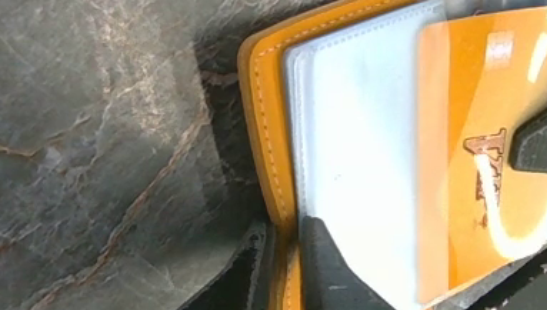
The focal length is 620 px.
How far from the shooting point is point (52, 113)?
11.9cm

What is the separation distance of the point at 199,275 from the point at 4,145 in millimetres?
54

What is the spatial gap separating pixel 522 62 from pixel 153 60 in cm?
10.3

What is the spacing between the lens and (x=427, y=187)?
17.1 cm

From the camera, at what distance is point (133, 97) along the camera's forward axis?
12.7cm

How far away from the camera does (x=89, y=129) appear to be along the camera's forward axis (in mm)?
124

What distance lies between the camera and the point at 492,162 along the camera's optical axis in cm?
18.0

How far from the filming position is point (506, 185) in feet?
0.612

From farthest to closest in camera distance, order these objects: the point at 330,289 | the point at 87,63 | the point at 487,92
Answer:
the point at 487,92 → the point at 87,63 → the point at 330,289

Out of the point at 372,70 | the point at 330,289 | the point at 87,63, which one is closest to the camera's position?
the point at 330,289

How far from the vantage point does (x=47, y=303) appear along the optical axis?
0.129m

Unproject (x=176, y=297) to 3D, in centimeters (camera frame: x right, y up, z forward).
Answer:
(-2.3, -3.4, 14.6)

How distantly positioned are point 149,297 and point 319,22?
0.074 metres

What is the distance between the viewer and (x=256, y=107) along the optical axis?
0.135 m

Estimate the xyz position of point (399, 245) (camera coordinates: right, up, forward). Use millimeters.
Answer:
(35, -25, 172)

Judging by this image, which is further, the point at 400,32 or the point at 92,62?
the point at 400,32

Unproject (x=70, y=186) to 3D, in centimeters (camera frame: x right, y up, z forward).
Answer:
(-4.1, -0.6, 12.5)

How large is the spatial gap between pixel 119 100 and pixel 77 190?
20 mm

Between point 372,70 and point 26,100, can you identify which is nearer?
point 26,100

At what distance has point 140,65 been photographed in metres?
0.126

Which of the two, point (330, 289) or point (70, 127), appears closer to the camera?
point (330, 289)

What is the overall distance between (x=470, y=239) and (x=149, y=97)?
0.110m

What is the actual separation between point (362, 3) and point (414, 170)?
4.8 centimetres
